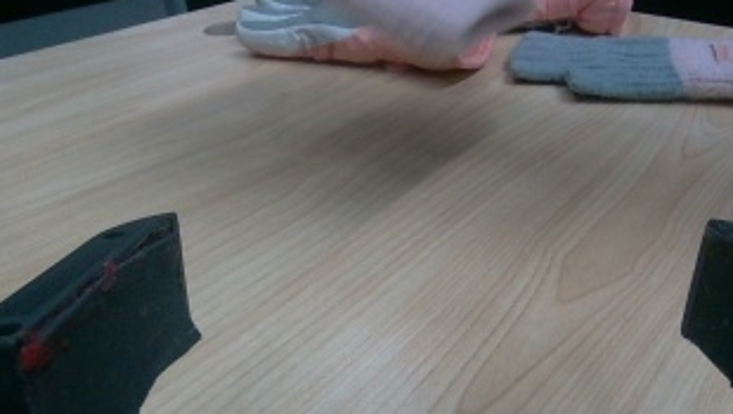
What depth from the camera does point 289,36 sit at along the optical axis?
371 mm

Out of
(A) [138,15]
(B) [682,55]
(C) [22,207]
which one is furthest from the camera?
(A) [138,15]

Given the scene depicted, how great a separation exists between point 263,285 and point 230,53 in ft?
0.904

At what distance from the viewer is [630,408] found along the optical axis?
139 millimetres

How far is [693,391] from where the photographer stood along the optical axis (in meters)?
0.142

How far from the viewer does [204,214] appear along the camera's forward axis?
22.9 cm

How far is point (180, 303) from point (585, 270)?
0.147 metres

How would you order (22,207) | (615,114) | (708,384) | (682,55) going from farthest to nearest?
(682,55)
(615,114)
(22,207)
(708,384)

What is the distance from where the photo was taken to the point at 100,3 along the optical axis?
1.535 metres

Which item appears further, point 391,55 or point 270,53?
point 270,53

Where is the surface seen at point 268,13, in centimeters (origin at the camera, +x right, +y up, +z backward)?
(-7.7, 15.3, -40.8)

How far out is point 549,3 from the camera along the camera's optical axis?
1.277 ft

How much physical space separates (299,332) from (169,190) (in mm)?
116

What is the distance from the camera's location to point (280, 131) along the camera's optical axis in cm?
29.2

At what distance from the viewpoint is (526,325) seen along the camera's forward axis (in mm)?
166

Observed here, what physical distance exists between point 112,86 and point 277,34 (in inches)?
4.77

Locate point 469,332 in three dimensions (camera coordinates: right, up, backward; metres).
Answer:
(0.034, -0.041, -0.165)

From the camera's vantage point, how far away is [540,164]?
0.814 feet

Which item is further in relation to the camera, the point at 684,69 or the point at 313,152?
the point at 684,69

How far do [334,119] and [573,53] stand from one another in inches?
6.74

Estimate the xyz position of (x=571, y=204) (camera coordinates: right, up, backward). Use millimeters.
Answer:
(89, 1, -219)

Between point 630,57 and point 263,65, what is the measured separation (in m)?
0.253

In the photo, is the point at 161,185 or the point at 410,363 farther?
the point at 161,185
